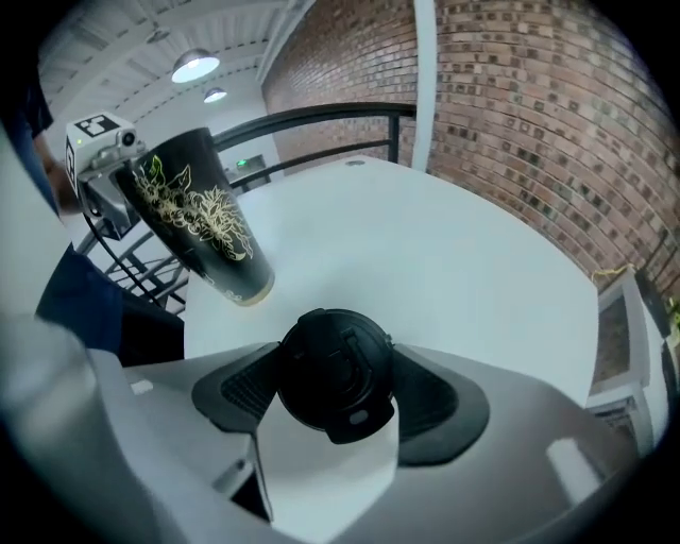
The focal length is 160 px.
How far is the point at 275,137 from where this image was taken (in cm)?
300.3

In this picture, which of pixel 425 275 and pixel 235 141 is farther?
pixel 235 141

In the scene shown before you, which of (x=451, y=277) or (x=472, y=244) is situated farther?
(x=472, y=244)

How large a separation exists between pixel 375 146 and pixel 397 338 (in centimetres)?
102.5

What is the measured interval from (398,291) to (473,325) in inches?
3.41

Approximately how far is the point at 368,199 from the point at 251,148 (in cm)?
407.5

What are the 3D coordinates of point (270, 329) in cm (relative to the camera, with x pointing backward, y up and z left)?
(-15.7, -6.7, 7.3)

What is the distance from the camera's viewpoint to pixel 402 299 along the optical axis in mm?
161

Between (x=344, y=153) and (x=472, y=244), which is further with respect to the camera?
(x=344, y=153)

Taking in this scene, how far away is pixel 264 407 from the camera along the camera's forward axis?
0.259 feet

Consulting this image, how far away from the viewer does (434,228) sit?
22.3cm

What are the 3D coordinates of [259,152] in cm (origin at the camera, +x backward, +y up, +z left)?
(-294.8, 260.4, 178.0)

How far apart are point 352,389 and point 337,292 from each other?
0.101m

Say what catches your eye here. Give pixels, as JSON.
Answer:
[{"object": "black lid", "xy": [335, 372]}]

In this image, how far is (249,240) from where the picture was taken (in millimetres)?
156

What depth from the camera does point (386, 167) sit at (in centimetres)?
41.9

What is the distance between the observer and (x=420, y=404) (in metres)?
0.067

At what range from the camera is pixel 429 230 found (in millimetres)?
223
